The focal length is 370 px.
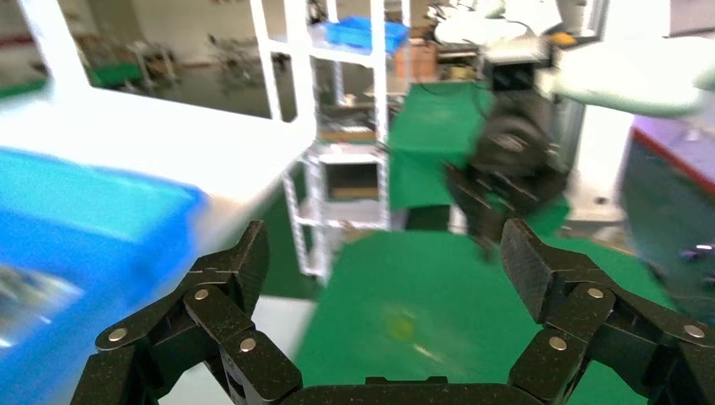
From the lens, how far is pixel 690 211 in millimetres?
2497

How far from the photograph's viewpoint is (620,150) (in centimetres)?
175.9

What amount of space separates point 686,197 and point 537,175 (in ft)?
10.627

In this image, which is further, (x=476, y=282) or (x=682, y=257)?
(x=682, y=257)

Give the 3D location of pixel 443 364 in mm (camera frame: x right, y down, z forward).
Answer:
(119, 223, 515)

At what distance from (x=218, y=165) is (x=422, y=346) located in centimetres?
39.3

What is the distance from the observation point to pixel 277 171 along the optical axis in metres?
0.495

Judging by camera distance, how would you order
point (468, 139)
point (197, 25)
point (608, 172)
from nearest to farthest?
point (468, 139), point (608, 172), point (197, 25)

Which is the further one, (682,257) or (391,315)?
(682,257)

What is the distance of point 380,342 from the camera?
553 millimetres

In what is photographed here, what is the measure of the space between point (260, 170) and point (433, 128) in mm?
1146

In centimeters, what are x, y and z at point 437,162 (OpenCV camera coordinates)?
(30.3, -17.2, 141.2)

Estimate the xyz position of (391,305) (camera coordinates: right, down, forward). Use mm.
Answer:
(56, 165, 617)

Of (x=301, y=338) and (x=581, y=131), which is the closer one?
(x=301, y=338)

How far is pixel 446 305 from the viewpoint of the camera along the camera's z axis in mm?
612

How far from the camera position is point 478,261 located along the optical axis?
0.703 m

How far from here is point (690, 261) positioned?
2065 millimetres

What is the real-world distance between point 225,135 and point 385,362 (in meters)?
0.426

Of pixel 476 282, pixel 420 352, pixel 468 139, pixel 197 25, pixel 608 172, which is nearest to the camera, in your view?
pixel 420 352

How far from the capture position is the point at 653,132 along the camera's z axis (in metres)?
3.361

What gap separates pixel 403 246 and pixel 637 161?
3415 mm

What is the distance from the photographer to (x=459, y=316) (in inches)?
23.20

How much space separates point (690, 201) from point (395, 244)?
295.0 centimetres
